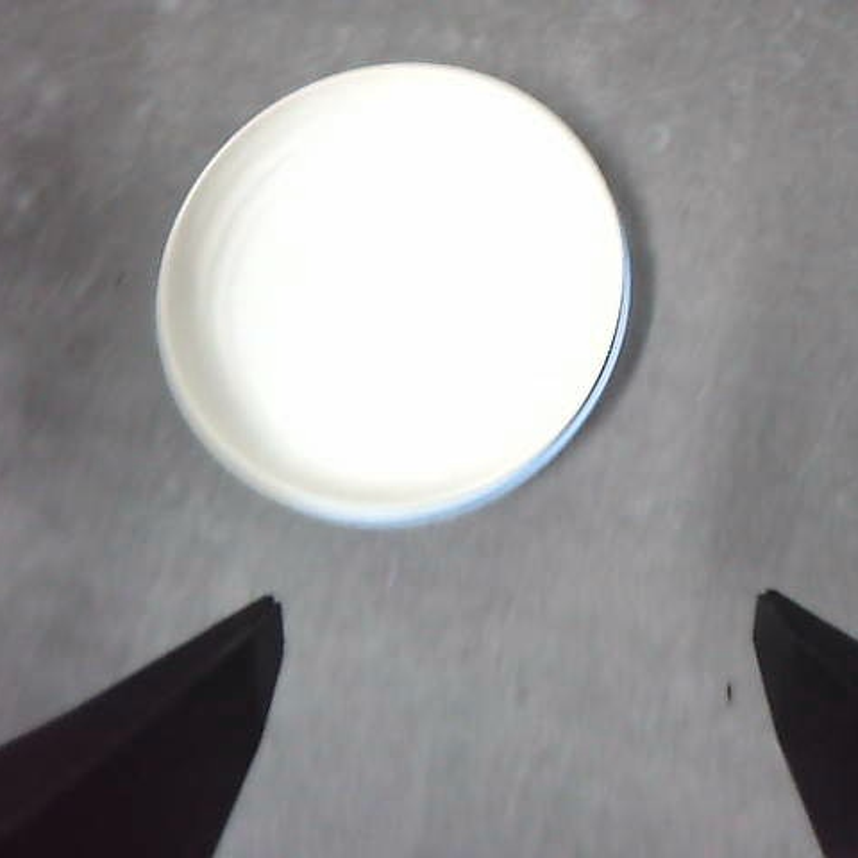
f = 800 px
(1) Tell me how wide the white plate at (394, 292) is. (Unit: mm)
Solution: Approximately 212 mm.
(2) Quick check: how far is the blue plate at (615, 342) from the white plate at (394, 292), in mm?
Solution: Approximately 112 mm.
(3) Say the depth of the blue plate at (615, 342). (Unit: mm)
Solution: Approximately 335 mm.
